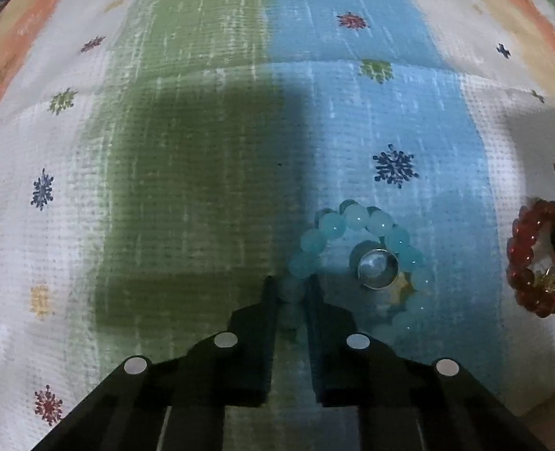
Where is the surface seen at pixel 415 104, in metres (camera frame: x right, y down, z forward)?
(0.076, -0.066, 0.138)

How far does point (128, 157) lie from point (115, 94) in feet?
0.156

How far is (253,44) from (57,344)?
194 mm

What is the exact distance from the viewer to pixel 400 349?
11.2 cm

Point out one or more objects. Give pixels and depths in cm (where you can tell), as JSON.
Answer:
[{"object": "pale blue bead bracelet", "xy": [352, 225]}, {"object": "silver ring", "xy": [375, 267]}, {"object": "striped cloth", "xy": [200, 116], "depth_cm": 13.4}, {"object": "red bracelet", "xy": [528, 244]}]

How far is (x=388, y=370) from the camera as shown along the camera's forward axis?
0.214 feet

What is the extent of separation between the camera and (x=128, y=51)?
0.146 m

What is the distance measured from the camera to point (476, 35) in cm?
15.9

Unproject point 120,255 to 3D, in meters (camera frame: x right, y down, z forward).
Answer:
(-0.070, 0.014, 0.116)

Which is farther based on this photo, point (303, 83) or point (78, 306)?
point (303, 83)

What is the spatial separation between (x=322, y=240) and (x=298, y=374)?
2.24 inches

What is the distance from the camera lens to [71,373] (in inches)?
3.95

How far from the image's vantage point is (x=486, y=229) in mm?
123

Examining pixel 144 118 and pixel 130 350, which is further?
pixel 144 118

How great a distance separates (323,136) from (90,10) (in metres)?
0.235

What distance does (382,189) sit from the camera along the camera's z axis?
0.420 ft

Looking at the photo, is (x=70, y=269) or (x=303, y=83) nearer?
(x=70, y=269)

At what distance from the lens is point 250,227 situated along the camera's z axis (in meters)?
0.122
